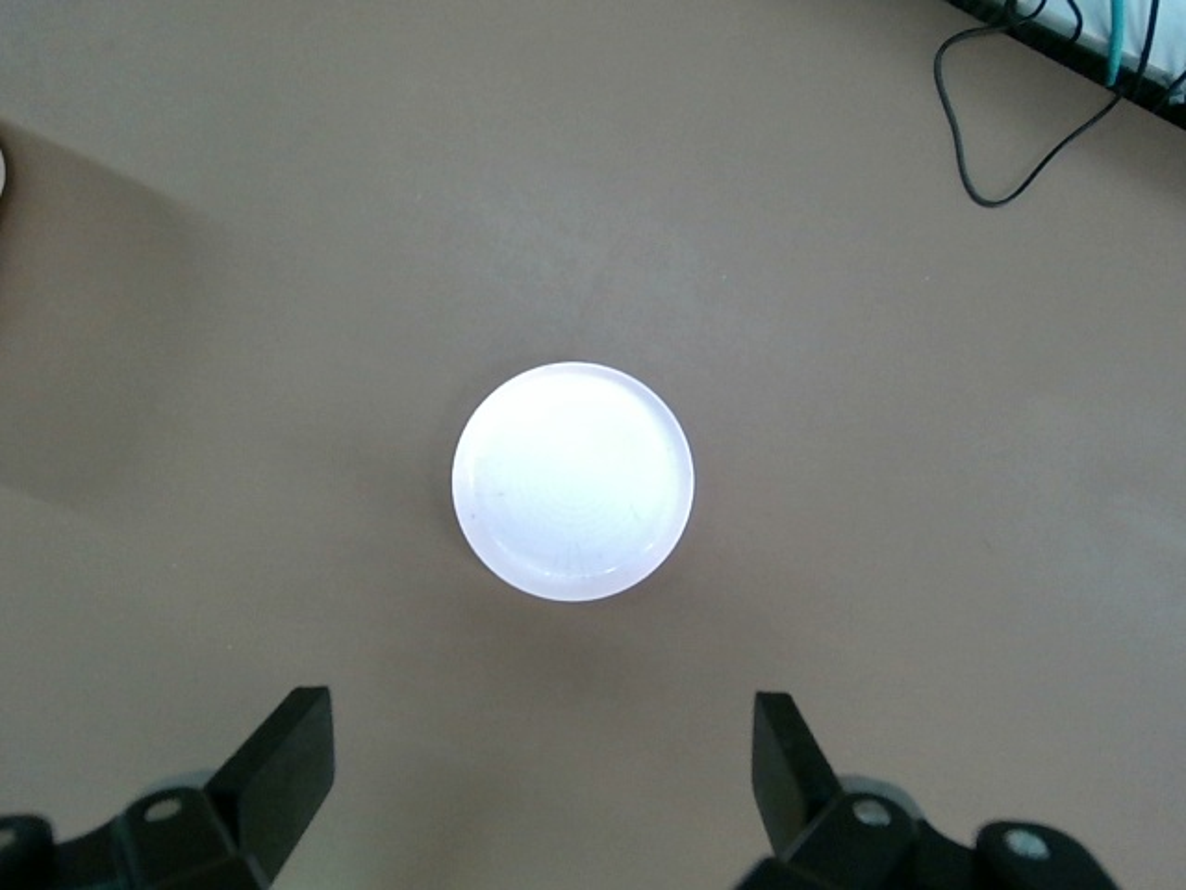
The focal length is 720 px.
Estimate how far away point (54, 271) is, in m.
0.543
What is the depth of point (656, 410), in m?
0.552
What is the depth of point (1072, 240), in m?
0.558
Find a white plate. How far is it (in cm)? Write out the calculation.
Position in the image: (575, 481)
Endpoints: (453, 482), (692, 482)
Size in pixels = 692 - 453 = 239 px
True size ~ 18.5 cm
Depth = focal length * true size / size in pixels = 720 * 18.5 / 239 = 55.7 cm
